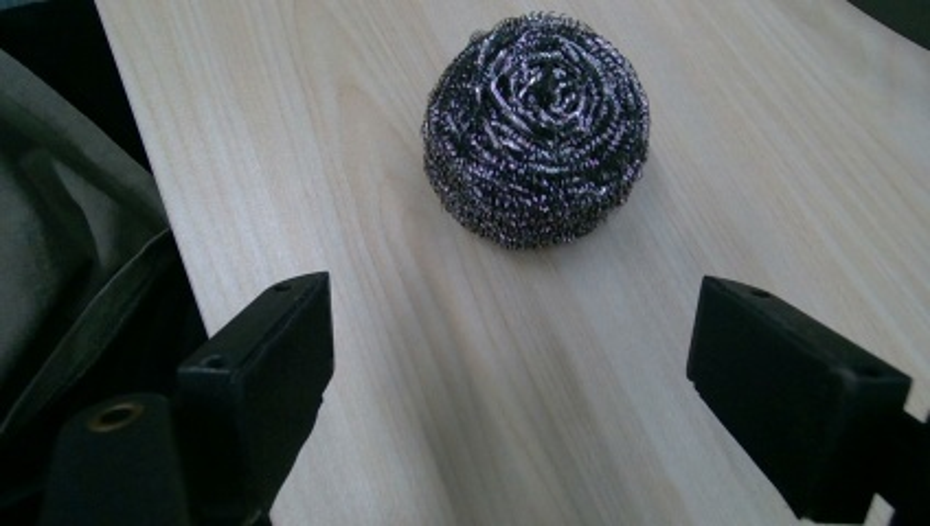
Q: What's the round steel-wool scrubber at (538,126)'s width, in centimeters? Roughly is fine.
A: It measures about 6 cm.
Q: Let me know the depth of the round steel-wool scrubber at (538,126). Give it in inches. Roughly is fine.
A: About 5 in from the camera.
